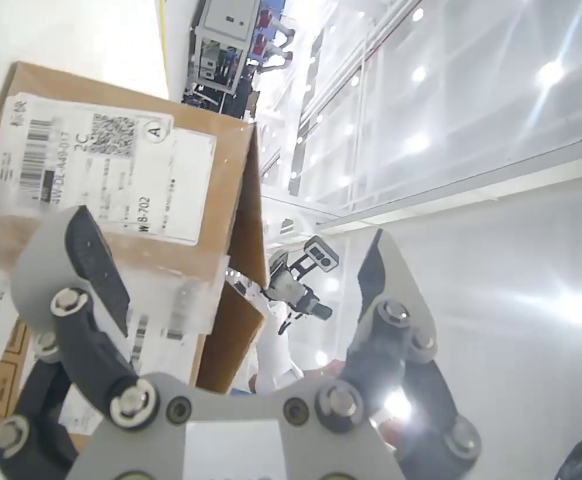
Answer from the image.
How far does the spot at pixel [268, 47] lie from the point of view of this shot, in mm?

It's roughly 4524 millimetres from the lens.

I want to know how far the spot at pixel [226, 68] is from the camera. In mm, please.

Close to 4409 millimetres.

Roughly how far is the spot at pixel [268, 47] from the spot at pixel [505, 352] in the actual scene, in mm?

6800 millimetres

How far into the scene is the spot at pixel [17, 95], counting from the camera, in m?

Its depth is about 0.136 metres.

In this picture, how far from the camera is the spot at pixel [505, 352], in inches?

I'd say 218.1 inches.

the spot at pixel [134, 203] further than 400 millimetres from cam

Nope.

